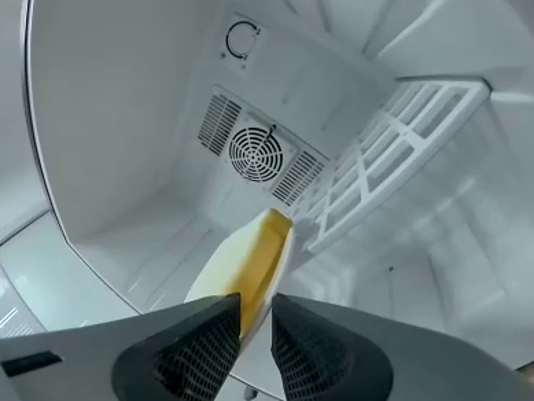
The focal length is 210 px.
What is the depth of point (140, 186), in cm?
31.8
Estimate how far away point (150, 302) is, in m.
0.25
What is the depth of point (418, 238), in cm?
23.8
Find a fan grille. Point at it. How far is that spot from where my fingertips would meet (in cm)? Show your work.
Where the fingertips would meet: at (243, 294), depth ~ 10.7 cm
Fan grille: at (254, 150), depth ~ 27.9 cm
Ahead = object depth - fingertip depth = 27.9 - 10.7 = 17.2 cm
Right of the fingertips ~ 0.4 cm
Down from the fingertips ~ -11.7 cm
Total distance = sqrt(ahead**2 + right**2 + down**2) = sqrt(17.2**2 + 0.4**2 + (-11.7)**2) = 20.8 cm
